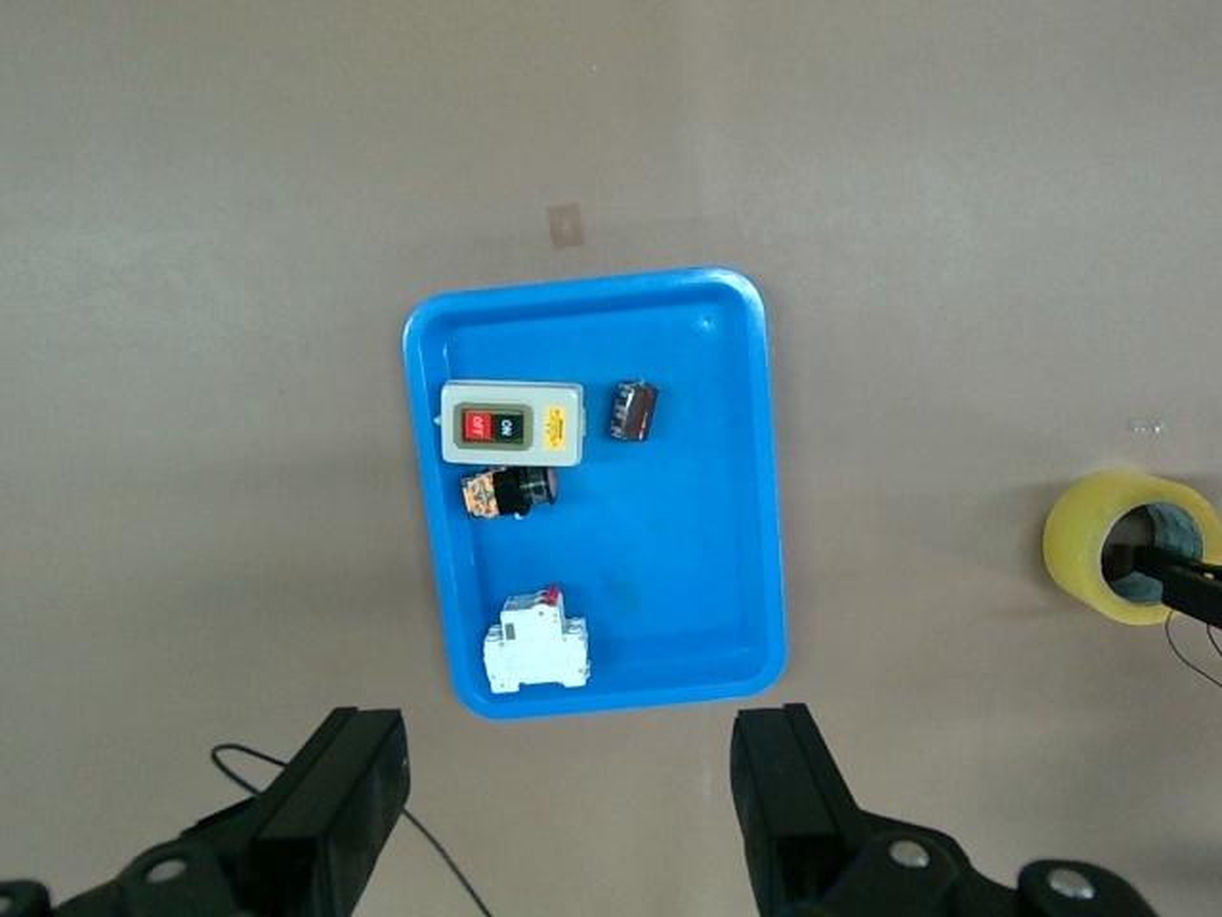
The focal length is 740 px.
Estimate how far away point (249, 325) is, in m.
0.561
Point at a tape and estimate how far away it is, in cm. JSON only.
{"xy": [1089, 511], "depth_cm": 55.3}
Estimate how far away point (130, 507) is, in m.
0.586
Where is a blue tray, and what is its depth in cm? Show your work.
Location: (659, 535)
Opposite edges: (579, 282), (621, 707)
Size in pixels = sqrt((621 - 579)^2 + (707 - 282)^2) = 427 px
Actual size ≈ 32.8 cm
Depth = focal length * actual size / size in pixels = 740 * 32.8 / 427 = 56.8 cm
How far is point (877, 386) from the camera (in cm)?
56.9
